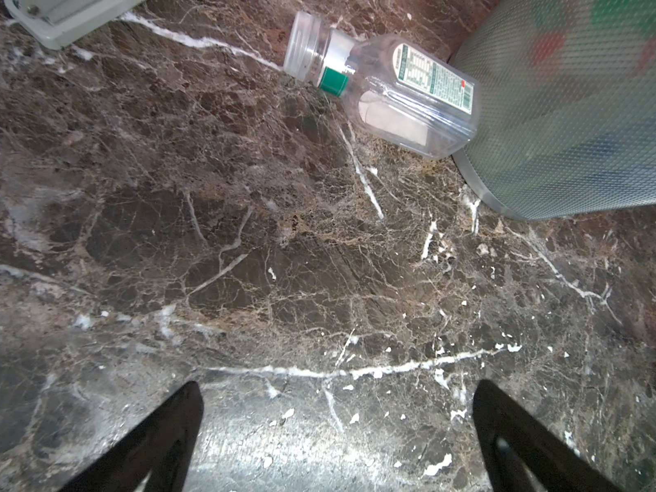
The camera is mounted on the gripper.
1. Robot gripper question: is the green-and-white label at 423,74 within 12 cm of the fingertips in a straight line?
no
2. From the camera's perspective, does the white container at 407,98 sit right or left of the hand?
right
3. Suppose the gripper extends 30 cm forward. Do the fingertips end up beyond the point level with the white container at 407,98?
yes
